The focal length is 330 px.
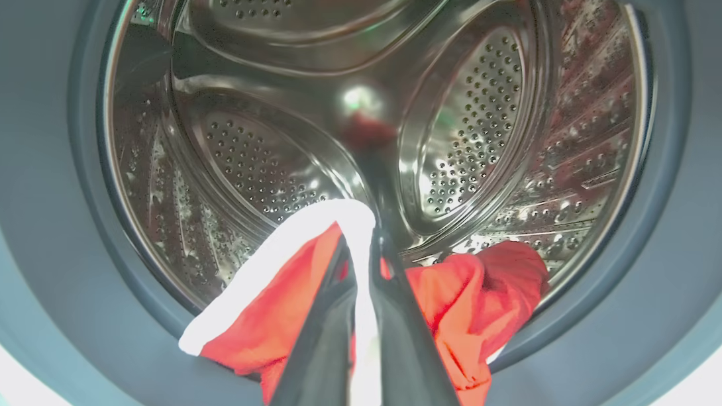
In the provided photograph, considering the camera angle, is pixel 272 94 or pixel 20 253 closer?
pixel 20 253

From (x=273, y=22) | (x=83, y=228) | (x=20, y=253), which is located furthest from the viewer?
(x=273, y=22)

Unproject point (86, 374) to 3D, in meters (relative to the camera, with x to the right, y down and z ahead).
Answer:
(-0.118, 0.074, 0.136)

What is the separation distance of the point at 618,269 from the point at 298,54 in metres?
0.368

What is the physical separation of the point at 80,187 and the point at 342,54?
313mm

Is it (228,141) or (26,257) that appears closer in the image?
(26,257)

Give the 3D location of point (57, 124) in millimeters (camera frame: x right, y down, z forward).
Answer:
(-118, -30, 119)

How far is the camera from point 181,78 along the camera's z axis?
0.342 metres

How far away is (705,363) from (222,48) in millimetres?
466

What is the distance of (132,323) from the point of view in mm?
167

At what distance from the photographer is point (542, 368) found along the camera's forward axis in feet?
0.651

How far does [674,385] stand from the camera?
0.147 meters

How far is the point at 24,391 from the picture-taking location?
13.0cm

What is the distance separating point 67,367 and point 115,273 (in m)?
0.047

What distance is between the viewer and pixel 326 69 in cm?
38.8

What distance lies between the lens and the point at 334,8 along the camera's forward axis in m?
0.353

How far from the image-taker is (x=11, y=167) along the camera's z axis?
0.101m
